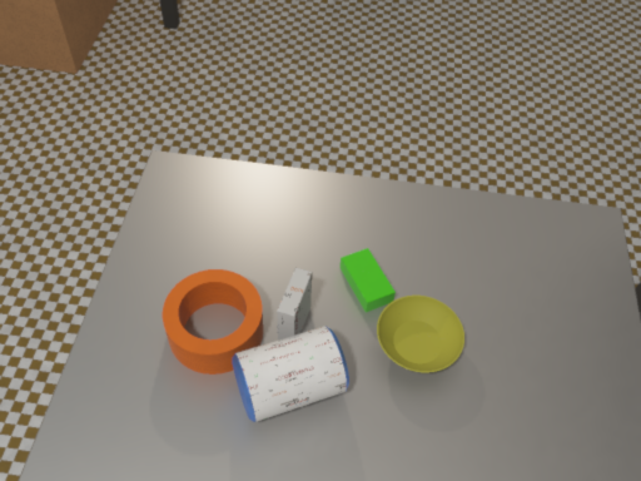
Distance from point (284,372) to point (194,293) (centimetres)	16 cm
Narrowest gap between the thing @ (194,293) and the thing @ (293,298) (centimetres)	2 cm
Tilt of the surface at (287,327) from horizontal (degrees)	90°
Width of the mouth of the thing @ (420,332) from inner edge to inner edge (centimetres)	10 cm
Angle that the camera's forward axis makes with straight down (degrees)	37°
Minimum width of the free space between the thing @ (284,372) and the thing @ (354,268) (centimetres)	7 cm
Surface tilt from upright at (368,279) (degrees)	90°
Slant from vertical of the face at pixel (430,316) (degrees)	48°
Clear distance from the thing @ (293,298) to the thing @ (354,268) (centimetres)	6 cm
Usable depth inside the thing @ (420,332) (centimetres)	2 cm
